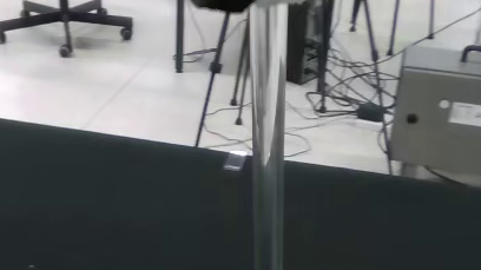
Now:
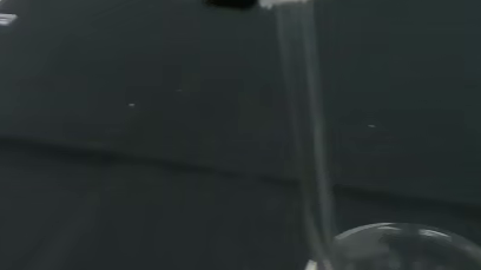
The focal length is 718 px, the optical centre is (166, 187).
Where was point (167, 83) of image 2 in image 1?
[65, 247]
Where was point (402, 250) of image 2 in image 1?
out of view
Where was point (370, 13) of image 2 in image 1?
[244, 198]
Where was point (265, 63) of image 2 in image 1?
[153, 235]
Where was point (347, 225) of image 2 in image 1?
out of view
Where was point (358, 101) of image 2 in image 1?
out of view
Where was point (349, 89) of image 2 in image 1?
[222, 267]
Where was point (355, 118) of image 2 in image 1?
out of view
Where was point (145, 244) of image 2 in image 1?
out of view
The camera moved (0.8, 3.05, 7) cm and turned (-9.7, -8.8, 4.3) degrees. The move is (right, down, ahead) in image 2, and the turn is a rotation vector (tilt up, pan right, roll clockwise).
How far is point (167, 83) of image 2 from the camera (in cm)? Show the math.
Same point in image 1: (65, 247)
Lens distortion: small
Without the rotation = (65, 247) rotated by (9.7, 8.8, -4.3) degrees = (176, 128)
Disparity in y = 128 - 83 = 45 px
Pixels from centre = 128 - 187 = -59 px
Depth = (focal length · move down - pixels from centre · move ahead) / disparity = (718 · 3.05 - (-59) · 7) / 45 = (2189.9 - (-413)) / 45 = 2602.9 / 45 = 57.8 cm
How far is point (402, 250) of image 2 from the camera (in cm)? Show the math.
Same point in image 1: out of view, so can't triangulate
Estimated depth ≈ 27.3 cm
